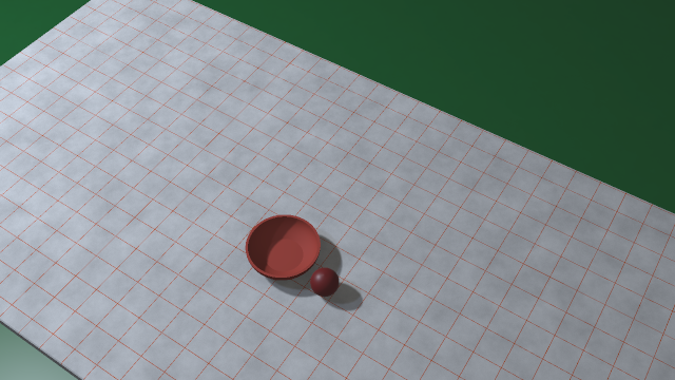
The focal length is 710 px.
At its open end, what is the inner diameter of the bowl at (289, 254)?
5 in
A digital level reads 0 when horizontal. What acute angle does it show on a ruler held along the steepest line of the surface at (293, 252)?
0°
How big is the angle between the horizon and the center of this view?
52°
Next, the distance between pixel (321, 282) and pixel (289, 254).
4 in
